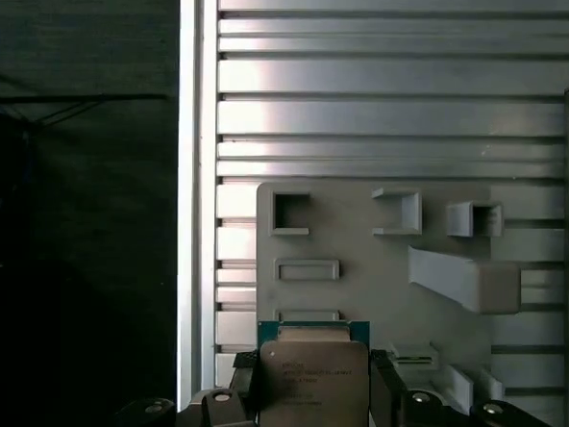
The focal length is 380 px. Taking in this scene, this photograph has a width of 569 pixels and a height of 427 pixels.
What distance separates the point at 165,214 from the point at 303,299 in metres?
0.947

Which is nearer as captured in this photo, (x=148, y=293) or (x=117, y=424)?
(x=117, y=424)

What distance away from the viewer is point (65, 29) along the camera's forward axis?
1254 mm

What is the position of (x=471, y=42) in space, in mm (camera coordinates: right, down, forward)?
(180, -164, 362)

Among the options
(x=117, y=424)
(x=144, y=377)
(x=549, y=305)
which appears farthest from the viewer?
(x=144, y=377)

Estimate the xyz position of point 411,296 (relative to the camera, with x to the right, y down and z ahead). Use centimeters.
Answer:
(11.8, 7.7, 35.0)

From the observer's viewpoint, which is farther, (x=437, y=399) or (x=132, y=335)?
(x=132, y=335)

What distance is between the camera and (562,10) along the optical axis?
14.21 inches

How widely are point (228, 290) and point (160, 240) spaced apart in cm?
90.8

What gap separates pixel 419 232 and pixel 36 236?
127.5cm

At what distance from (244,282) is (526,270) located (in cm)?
26.7

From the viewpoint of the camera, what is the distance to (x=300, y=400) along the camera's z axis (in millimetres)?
146

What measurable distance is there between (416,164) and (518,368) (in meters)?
0.215

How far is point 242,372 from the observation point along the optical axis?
0.441 feet

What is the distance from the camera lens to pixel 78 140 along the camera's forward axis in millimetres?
1228

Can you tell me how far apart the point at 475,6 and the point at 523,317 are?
0.989 feet

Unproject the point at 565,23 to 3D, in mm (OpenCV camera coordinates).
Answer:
(270, -182, 360)

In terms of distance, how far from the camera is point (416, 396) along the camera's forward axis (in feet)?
0.369

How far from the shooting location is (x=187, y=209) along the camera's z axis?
363 millimetres

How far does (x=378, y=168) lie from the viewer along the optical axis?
14.21 inches

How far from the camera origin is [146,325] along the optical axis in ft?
3.923

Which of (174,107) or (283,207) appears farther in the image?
(174,107)

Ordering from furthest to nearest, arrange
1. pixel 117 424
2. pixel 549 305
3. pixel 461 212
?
pixel 549 305
pixel 461 212
pixel 117 424
